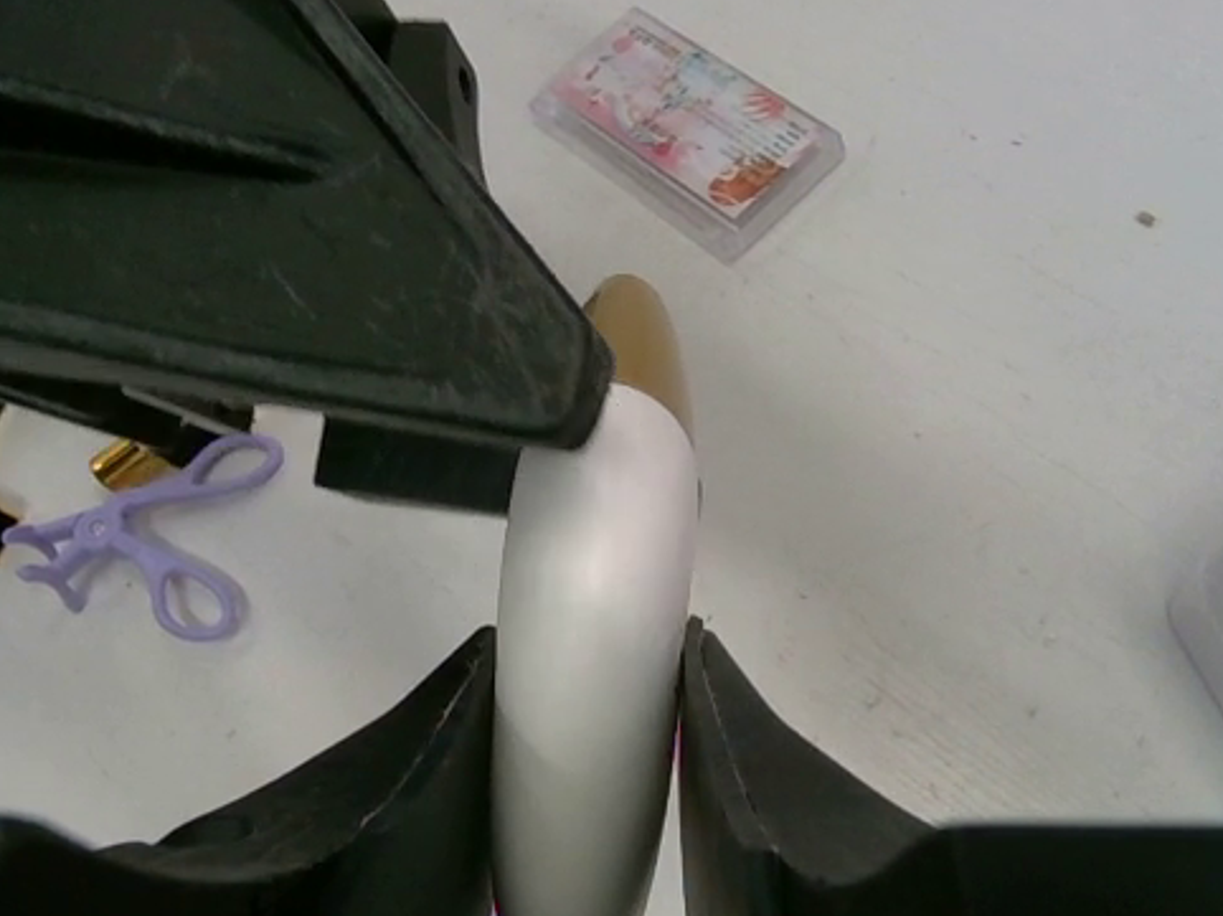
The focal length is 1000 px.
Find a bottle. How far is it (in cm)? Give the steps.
Position in the image: (612, 529)
Endpoints: (498, 649), (677, 669)
Size in pixels = sqrt((677 - 498)^2 + (669 - 649)^2) = 180 px
Real size: about 2.1 cm
Distance = focal length * real size / size in pixels = 1000 * 2.1 / 180 = 11.7 cm
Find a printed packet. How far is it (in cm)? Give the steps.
Position in the image: (688, 130)
Endpoints: (637, 197), (733, 66)
Size in pixels = sqrt((733 - 637)^2 + (197 - 66)^2) = 162 px
Real size: about 6.3 cm
Distance = focal length * real size / size in pixels = 1000 * 6.3 / 162 = 38.9 cm
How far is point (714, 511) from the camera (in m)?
0.341
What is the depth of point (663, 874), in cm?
30.2
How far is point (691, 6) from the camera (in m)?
0.423
